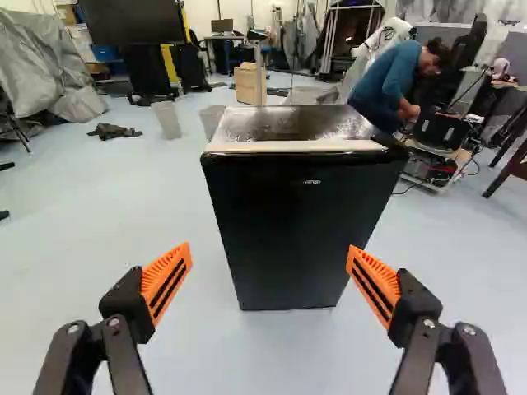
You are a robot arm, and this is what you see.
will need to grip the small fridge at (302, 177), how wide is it 0.45 m.
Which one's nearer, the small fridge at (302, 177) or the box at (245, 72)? The small fridge.
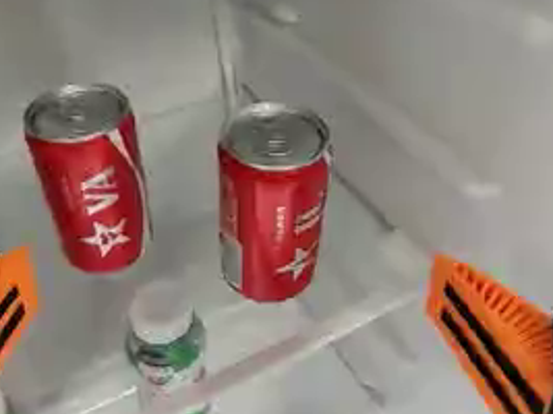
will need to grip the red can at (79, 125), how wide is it 0.05 m.
